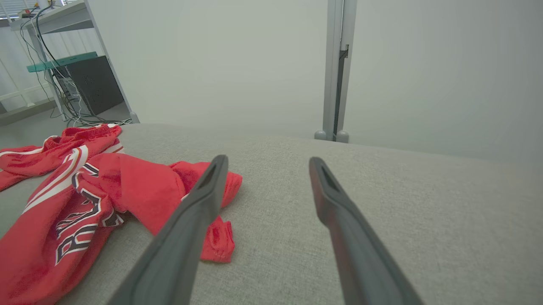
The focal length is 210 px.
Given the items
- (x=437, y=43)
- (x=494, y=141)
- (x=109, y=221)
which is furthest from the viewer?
(x=494, y=141)

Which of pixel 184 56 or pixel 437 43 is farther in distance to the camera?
pixel 184 56

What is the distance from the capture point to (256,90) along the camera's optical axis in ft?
2.279

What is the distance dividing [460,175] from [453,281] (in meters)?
0.179

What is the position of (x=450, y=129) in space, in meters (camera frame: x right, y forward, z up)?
(0.483, 0.538, 0.056)

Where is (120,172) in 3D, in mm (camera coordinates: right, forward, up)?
(-171, 235, -25)

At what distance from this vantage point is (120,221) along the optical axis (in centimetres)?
23.7

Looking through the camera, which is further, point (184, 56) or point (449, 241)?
point (184, 56)

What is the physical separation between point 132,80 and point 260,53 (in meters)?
0.654

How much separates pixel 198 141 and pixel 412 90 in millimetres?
545

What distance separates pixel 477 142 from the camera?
0.527m

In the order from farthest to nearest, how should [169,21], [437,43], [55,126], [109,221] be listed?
[55,126] → [169,21] → [437,43] → [109,221]

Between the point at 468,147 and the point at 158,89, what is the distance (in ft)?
3.600

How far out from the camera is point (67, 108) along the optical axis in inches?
66.40

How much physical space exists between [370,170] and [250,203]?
0.596 ft

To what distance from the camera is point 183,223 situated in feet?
0.225

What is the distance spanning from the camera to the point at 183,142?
0.427m

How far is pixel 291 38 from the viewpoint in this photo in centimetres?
57.3

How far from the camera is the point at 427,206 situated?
236mm

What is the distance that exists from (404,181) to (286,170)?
162 millimetres

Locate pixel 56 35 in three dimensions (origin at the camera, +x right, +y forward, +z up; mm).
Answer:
(-2390, 2190, 1296)

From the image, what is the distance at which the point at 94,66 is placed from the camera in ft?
5.636

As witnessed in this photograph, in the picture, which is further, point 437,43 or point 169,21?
point 169,21
